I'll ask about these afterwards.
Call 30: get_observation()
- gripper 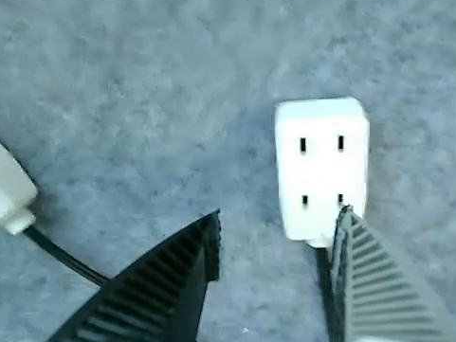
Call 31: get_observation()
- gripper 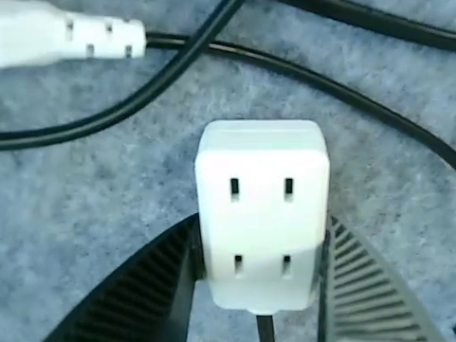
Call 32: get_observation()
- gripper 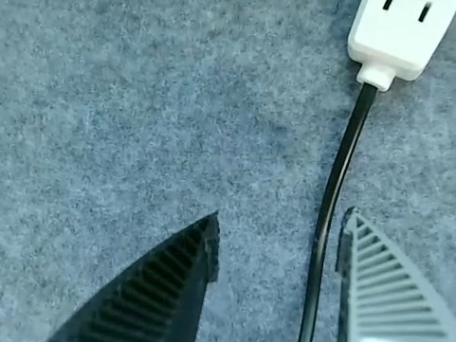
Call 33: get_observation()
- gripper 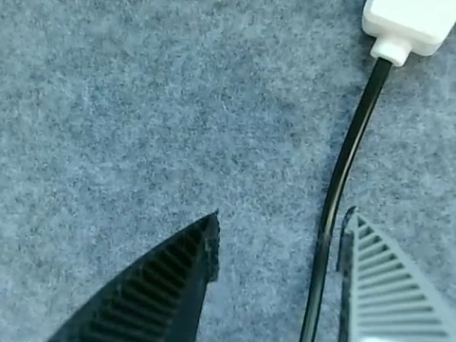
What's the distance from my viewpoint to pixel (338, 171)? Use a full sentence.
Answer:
From the look of it, pixel (338, 171) is 16.9cm from the camera.
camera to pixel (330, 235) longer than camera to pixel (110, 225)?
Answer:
no
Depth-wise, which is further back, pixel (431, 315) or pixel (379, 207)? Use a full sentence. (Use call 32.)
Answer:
Given pixel (431, 315) and pixel (379, 207), the farther one from the lens is pixel (379, 207).
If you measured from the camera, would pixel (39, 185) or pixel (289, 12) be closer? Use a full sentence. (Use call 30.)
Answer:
Comparing pixel (39, 185) and pixel (289, 12), the smaller distance from the camera belongs to pixel (289, 12).
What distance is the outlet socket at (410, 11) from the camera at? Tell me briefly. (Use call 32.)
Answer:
The outlet socket at (410, 11) sits 15.1cm from the camera.
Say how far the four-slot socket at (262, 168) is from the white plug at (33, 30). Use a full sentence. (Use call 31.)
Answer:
Measured point to point, the four-slot socket at (262, 168) and the white plug at (33, 30) are 5.9cm apart.
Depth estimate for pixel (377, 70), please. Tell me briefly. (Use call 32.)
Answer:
The depth at pixel (377, 70) is 16.1cm.
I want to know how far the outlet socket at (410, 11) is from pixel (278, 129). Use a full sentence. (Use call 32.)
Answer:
The 3D distance between the outlet socket at (410, 11) and pixel (278, 129) comes to 7.0cm.
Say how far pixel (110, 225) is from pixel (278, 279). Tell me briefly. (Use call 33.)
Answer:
Pixel (278, 279) lies at a distance from pixel (110, 225) of about 8.4cm.
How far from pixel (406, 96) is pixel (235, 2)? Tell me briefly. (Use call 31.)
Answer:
The real-world distance between pixel (235, 2) and pixel (406, 96) is approximately 6.0cm.
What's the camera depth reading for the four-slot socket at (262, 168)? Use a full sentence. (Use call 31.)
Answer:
The four-slot socket at (262, 168) has a depth from the camera of 10.2cm.
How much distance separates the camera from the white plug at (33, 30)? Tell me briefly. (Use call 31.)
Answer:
The white plug at (33, 30) is at a depth of 9.5cm.
